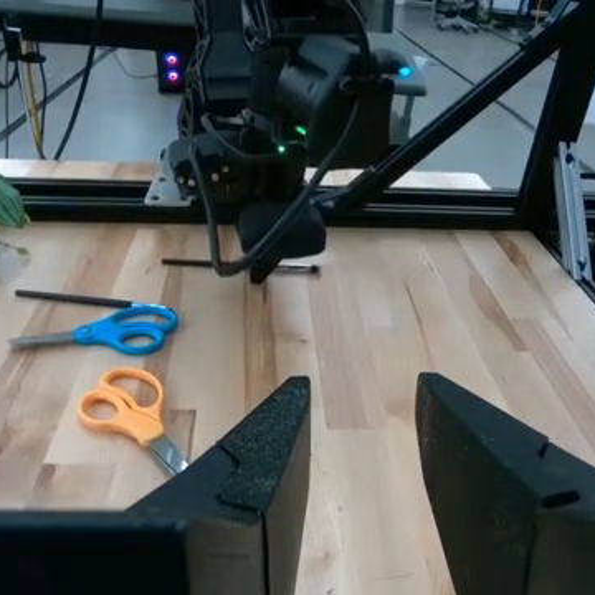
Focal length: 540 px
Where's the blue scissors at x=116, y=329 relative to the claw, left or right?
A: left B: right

A: left

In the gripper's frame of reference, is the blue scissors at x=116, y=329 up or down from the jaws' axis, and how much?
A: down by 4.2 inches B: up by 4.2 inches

A: down by 4.2 inches

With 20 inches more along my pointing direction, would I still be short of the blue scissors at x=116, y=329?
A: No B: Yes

A: No

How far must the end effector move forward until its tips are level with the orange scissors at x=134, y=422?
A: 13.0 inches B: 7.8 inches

B: 7.8 inches

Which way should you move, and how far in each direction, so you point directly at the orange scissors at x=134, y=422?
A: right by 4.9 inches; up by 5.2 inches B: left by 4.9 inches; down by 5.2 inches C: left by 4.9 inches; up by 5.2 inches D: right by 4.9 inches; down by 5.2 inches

B: left by 4.9 inches; down by 5.2 inches

